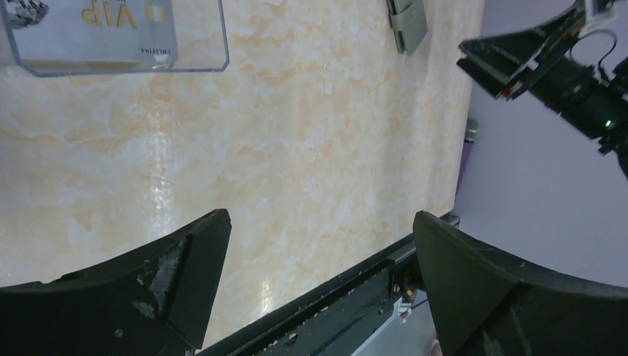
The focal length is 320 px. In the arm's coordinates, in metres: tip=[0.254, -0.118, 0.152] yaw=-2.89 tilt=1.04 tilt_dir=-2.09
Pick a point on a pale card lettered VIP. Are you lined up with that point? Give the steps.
Pale card lettered VIP: at (111, 25)
Going straight down, the gripper lands at: (174, 179)
Error right in the picture ≈ -0.038 m
Error up in the picture ≈ 0.097 m
Picture right, in the arm's axes = (cos(yaw), sin(yaw)) = (cos(-2.89), sin(-2.89)) = (-0.969, -0.249)
Picture up, in the arm's axes = (-sin(yaw), cos(yaw)) = (0.249, -0.969)
Move = error right · picture right + error up · picture up = -0.038 · (-0.969, -0.249) + 0.097 · (0.249, -0.969) = (0.061, -0.085) m
Target = tip + move = (0.254, -0.118) + (0.061, -0.085) = (0.315, -0.203) m
Distance to move = √(0.061² + (-0.085)²) = 0.105 m
Lined up (within 0.02 m)? 0.105 ≥ 0.02, so no
